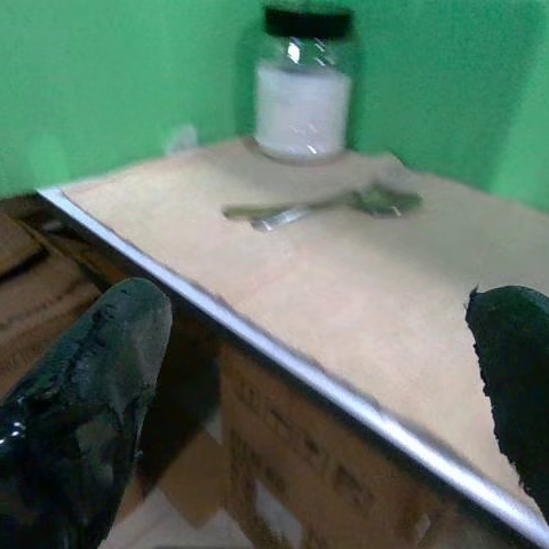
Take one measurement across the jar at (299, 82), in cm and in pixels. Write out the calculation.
True size ≈ 10.7 cm
Edges: (256, 76), (350, 89)
Size in the image = sqrt((350 - 256)^2 + (89 - 76)^2) = 95 px
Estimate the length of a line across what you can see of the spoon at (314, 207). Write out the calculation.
True size ≈ 19.6 cm
Edges: (226, 217), (419, 196)
Size in the image = sqrt((419 - 226)^2 + (217 - 196)^2) = 194 px
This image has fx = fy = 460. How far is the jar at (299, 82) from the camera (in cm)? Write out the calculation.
Distance from the camera = focal length * true size / size in the image = 460 * 10.7 / 95 = 51.8 cm
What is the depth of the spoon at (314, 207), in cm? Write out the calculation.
Distance from the camera = focal length * true size / size in the image = 460 * 19.6 / 194 = 46.5 cm
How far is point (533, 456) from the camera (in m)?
0.077
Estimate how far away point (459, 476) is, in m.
0.224
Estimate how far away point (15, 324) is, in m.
0.560
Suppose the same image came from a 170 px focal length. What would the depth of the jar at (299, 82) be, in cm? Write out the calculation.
Distance from the camera = focal length * true size / size in the image = 170 * 10.7 / 95 = 19.1 cm
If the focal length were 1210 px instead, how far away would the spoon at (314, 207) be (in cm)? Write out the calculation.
Distance from the camera = focal length * true size / size in the image = 1210 * 19.6 / 194 = 122.2 cm
